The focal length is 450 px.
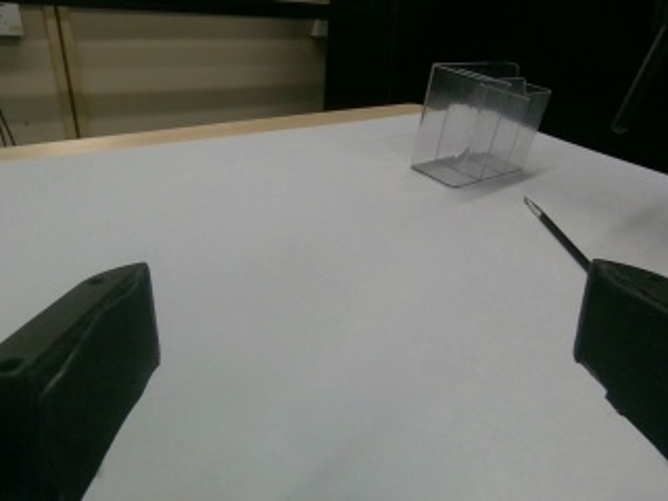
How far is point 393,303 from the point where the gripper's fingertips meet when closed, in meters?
0.160

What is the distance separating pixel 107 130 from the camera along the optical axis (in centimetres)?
143.7

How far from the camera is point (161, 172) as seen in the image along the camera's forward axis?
37.7cm

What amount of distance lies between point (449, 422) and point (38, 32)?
146.1cm

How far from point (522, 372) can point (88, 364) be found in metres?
0.219

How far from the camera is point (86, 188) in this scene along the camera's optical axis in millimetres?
336

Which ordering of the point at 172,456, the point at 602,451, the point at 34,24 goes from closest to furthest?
the point at 172,456, the point at 602,451, the point at 34,24

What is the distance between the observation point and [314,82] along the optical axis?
1917 millimetres

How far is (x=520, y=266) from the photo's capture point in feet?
1.066

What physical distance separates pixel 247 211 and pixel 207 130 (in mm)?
244

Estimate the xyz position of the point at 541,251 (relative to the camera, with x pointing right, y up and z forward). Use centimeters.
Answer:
(15.7, -0.1, 34.7)

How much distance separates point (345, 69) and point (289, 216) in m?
1.157

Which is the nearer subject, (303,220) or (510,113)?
(303,220)

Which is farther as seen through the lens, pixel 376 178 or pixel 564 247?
pixel 376 178

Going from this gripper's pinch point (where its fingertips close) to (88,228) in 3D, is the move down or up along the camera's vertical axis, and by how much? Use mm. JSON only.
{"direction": "up", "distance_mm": 22}

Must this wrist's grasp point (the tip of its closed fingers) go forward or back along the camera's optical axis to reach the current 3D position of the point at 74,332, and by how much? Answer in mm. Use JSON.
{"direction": "back", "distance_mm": 48}

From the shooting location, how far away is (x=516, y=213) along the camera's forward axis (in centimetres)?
40.0

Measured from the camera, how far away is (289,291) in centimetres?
26.5

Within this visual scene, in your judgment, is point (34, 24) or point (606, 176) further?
point (34, 24)

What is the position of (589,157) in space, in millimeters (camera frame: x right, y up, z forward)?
(317, 115, 568)

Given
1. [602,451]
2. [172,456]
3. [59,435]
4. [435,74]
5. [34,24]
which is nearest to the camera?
[59,435]

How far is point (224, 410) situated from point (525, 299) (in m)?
0.199

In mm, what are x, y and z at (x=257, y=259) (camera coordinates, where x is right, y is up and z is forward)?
(-49, -6, 288)

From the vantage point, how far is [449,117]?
0.414 meters

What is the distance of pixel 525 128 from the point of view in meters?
0.454

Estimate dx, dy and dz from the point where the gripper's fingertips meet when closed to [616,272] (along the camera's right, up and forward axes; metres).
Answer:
(0.046, 0.004, -0.029)

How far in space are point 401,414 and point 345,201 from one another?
0.688 feet
